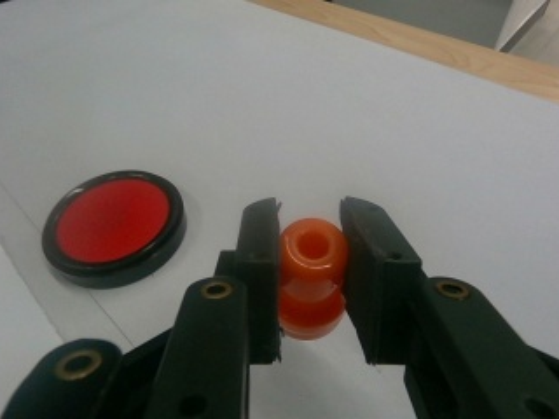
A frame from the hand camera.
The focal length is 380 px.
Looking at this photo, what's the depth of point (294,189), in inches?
It's about 8.5 in away.

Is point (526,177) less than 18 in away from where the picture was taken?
yes

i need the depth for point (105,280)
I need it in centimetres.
The depth is 16.8 cm.

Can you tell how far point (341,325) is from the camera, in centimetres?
It's about 16.1 cm away.

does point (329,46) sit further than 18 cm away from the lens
yes

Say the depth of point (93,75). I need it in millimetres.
About 311 mm from the camera.

